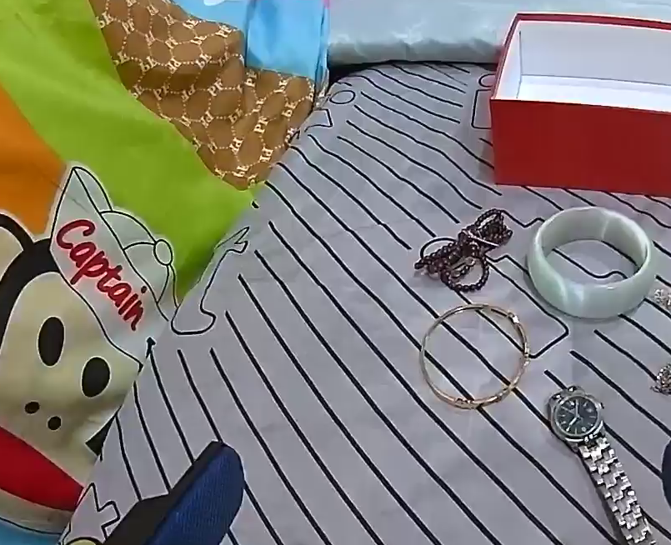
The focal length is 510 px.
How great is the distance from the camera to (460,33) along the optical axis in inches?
17.80

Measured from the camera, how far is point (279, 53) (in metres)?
0.509

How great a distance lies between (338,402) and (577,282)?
0.476ft

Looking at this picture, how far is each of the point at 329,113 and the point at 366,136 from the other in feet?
0.196

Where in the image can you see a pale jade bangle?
(591, 262)

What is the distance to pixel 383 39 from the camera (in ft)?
1.586

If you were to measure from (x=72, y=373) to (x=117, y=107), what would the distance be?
0.204m

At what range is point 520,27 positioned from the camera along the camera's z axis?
15.94 inches

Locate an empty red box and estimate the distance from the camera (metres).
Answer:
(647, 158), 0.270 metres

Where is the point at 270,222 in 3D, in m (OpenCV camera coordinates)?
(-0.046, -0.035, 0.357)

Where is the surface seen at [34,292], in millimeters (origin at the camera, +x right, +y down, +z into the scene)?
(-180, 9, 266)

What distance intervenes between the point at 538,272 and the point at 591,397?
0.244ft

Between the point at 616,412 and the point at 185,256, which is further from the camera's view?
the point at 185,256

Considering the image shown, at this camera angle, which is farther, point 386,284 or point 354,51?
point 354,51

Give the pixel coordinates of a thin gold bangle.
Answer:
(474, 356)

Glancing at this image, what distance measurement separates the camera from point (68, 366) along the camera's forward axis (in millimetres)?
274

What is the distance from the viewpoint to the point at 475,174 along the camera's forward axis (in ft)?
1.137

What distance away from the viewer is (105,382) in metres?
0.293

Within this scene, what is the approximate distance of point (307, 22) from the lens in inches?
20.62

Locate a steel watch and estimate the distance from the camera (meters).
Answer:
(601, 467), 0.188 meters
